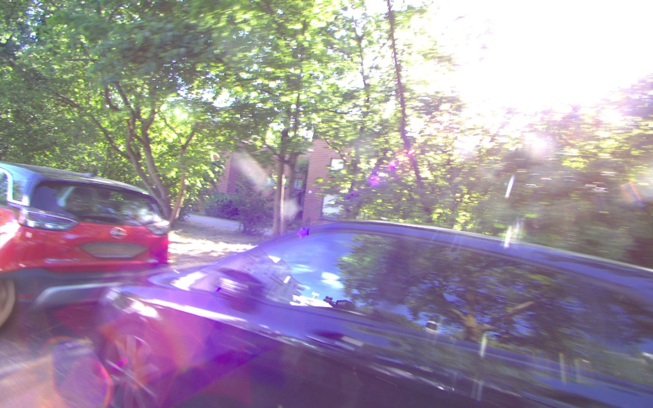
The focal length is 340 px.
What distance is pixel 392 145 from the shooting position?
10.7 meters

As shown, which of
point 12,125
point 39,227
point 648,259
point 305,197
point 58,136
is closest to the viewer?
point 39,227

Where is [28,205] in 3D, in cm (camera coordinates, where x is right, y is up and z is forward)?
(-272, 7, 304)

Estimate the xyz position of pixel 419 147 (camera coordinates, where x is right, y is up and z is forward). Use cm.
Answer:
(249, 172, 914)

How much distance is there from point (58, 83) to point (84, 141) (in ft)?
6.09

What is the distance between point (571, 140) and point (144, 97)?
7.31 m

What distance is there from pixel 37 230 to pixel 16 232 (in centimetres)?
17

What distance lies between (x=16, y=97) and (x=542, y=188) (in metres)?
14.6

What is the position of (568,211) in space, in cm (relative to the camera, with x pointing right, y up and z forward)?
(268, 2, 373)

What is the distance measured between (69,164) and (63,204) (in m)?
9.85

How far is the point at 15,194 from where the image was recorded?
314cm

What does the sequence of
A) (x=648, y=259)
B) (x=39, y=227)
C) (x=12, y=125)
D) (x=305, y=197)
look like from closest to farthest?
(x=39, y=227) < (x=648, y=259) < (x=12, y=125) < (x=305, y=197)

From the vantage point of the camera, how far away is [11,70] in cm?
1137

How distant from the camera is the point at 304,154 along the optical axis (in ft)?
20.4

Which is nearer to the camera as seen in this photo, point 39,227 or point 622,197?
point 39,227

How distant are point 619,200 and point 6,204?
6.30m

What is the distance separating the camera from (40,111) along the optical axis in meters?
11.9

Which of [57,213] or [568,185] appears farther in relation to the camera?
[568,185]

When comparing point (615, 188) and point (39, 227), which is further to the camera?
point (615, 188)

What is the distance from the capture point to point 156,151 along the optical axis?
13647 mm

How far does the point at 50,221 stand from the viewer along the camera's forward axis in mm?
3050

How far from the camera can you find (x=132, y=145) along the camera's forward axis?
11695mm

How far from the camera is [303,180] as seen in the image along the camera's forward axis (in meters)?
24.0
